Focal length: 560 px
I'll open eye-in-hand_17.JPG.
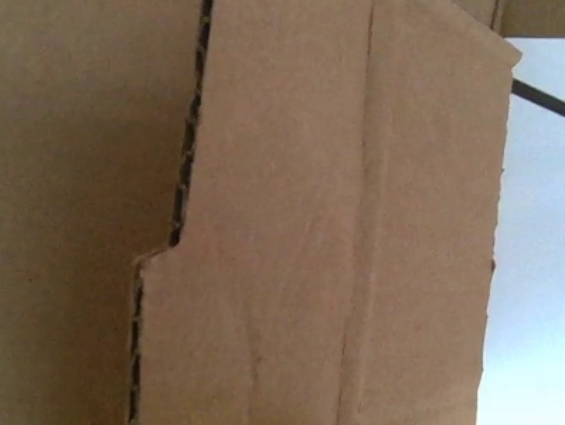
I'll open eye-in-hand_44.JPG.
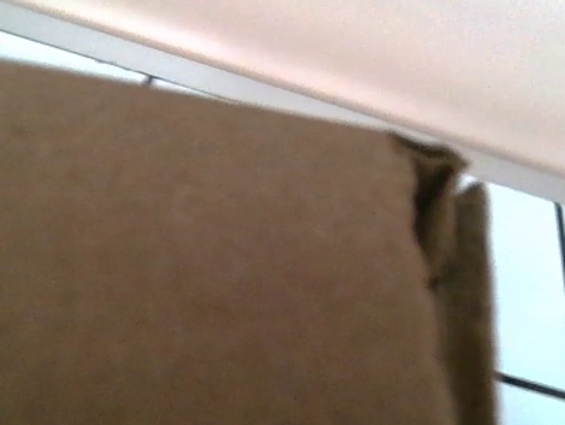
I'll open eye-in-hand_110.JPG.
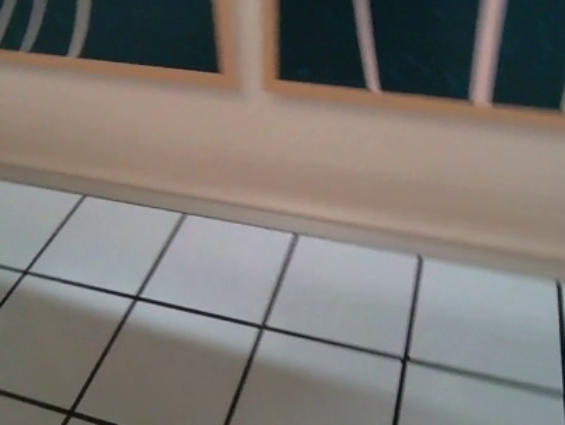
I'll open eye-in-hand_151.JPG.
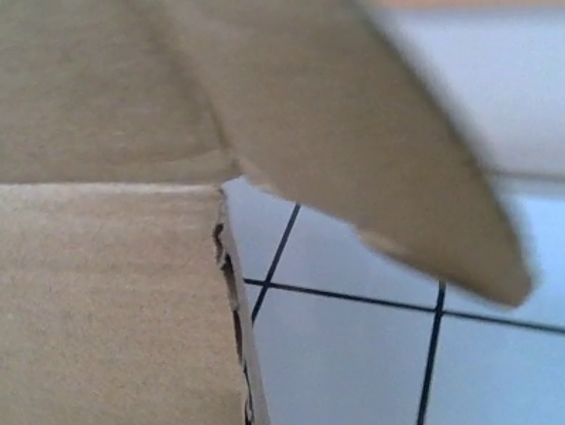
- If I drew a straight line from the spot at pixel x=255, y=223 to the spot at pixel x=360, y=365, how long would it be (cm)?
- 12.8cm
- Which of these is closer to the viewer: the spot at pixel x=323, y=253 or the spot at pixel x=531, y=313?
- the spot at pixel x=531, y=313
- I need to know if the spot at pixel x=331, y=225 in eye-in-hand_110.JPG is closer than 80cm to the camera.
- yes
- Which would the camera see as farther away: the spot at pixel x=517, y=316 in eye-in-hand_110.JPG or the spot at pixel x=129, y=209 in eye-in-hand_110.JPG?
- the spot at pixel x=129, y=209 in eye-in-hand_110.JPG
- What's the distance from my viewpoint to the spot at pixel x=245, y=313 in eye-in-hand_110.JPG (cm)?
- 40.2cm
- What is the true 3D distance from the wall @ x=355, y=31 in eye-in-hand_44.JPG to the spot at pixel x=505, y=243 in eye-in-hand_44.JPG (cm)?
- 11.6cm
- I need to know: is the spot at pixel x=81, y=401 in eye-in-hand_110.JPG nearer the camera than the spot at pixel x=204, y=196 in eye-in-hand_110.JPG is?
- yes
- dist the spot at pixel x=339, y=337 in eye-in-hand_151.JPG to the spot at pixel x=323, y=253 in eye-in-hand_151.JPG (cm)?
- 6.3cm
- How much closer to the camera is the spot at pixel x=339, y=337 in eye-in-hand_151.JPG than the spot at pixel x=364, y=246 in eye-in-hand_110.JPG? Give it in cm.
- 15.1cm
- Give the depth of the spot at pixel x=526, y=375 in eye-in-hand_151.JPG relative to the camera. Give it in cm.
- 27.3cm
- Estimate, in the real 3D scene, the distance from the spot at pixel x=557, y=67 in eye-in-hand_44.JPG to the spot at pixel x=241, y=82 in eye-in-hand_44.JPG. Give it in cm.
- 14.2cm
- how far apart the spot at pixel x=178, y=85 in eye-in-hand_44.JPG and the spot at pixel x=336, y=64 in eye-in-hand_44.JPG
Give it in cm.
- 7.6cm
